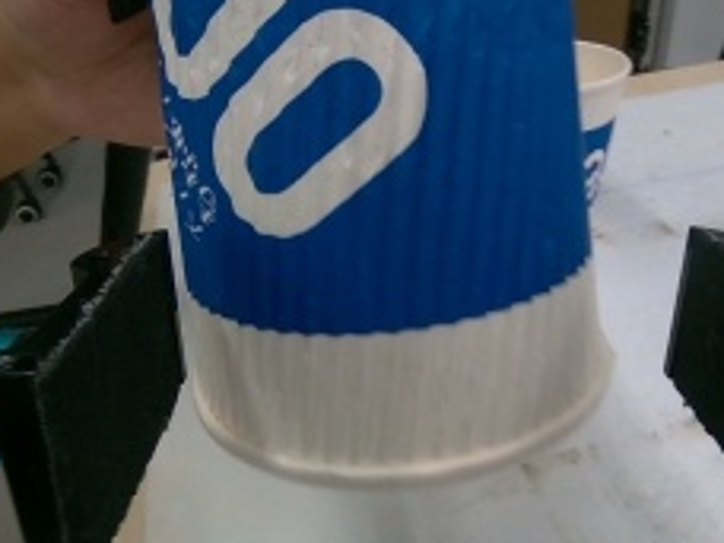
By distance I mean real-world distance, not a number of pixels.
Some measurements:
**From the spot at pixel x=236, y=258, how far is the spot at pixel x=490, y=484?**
about 6.9 in

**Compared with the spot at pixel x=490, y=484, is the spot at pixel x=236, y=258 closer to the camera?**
yes

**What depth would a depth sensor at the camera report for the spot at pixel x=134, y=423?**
about 3.6 in

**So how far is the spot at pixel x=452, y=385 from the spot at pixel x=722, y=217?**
about 13.6 in

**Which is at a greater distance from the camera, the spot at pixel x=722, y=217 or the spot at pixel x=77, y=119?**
the spot at pixel x=722, y=217

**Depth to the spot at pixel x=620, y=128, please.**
about 19.7 in

